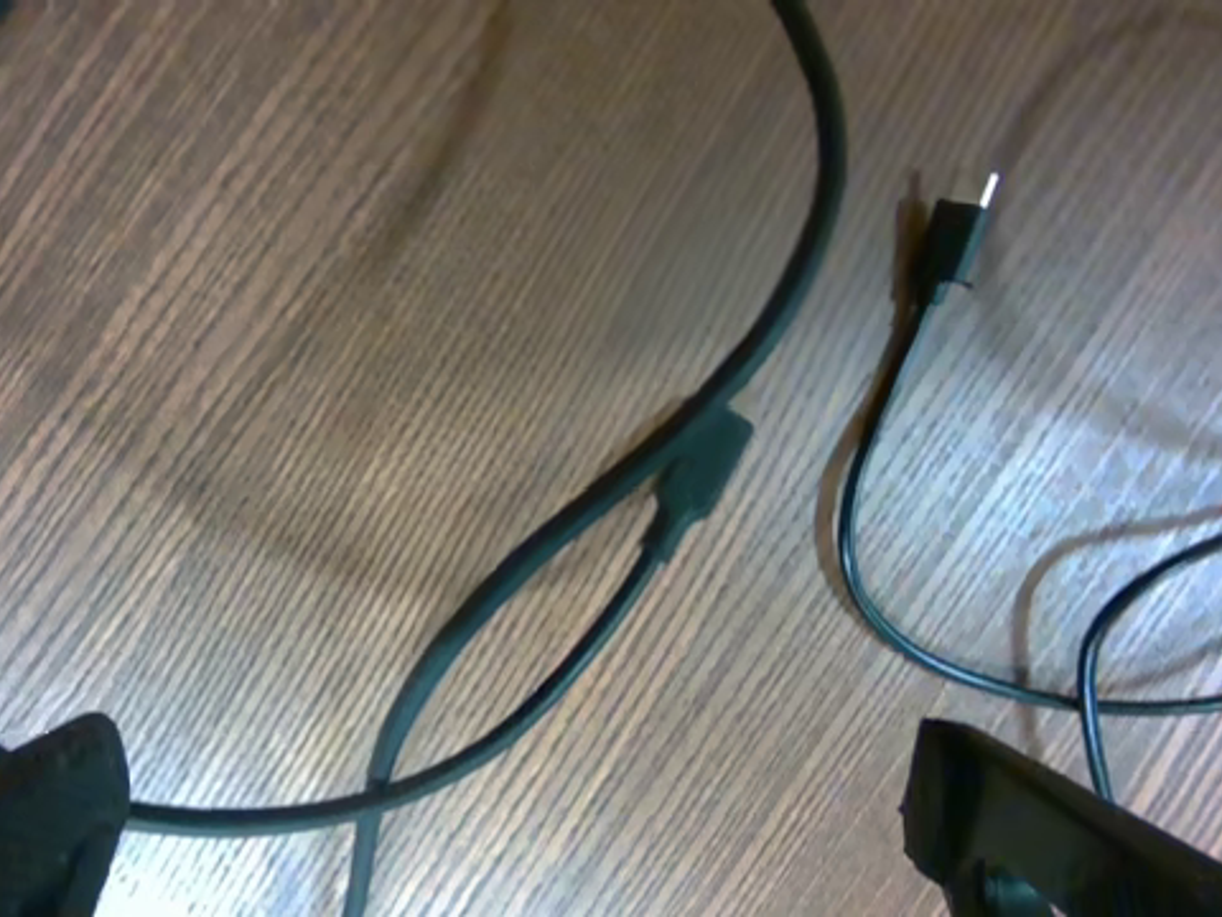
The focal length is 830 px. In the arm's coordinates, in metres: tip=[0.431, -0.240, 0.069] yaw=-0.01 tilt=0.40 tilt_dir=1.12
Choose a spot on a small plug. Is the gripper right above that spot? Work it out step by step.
Small plug: pixel (958, 220)
Spot straight below the gripper: (464, 603)
Offset right in the picture ≈ 0.102 m
Offset up in the picture ≈ 0.078 m
Picture right, in the arm's axes = (cos(yaw), sin(yaw)) = (cos(-0.01), sin(-0.01)) = (1.000, -0.010)
Picture up, in the arm's axes = (-sin(yaw), cos(yaw)) = (0.010, 1.000)
Move = offset right · picture right + offset up · picture up = 0.102 · (1.000, -0.010) + 0.078 · (0.010, 1.000) = (0.103, 0.077) m
New position = tip + move = (0.431, -0.240) + (0.103, 0.077) = (0.534, -0.163) m
Length of the move = √(0.103² + 0.077²) = 0.129 m
Lined up (within 0.02 m)? 0.129 ≥ 0.02, so no
